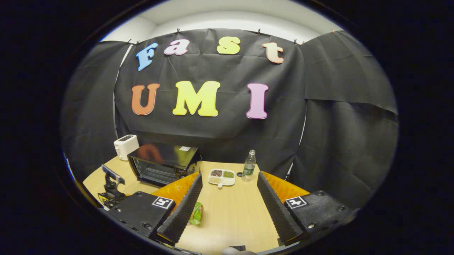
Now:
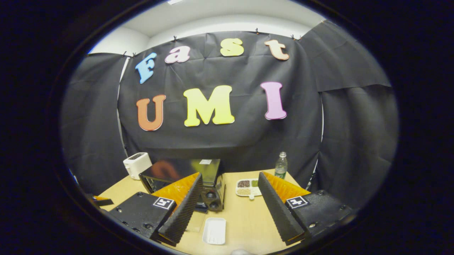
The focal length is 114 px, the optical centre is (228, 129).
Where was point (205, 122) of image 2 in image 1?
[191, 113]
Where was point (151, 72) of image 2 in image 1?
[149, 61]
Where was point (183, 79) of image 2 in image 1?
[178, 71]
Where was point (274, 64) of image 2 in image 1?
[266, 67]
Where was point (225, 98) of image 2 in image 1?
[212, 93]
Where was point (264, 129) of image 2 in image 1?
[243, 126]
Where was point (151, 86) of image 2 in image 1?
[148, 75]
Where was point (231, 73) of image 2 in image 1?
[222, 70]
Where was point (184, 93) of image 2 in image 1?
[176, 84]
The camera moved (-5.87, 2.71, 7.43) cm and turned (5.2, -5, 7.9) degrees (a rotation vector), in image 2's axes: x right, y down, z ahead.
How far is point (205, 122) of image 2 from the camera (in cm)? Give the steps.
In image 1: (191, 113)
Lens distortion: small
Without the rotation = (191, 113) rotated by (-5.2, 5, -7.9) degrees = (201, 128)
Disparity in y = 128 − 122 = 6 px, too small to triangulate
Depth by eye ≈ 75.6 cm
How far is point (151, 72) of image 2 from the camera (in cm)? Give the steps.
In image 1: (149, 61)
Lens distortion: too large to triangulate
Depth by eye ≈ 71.1 cm
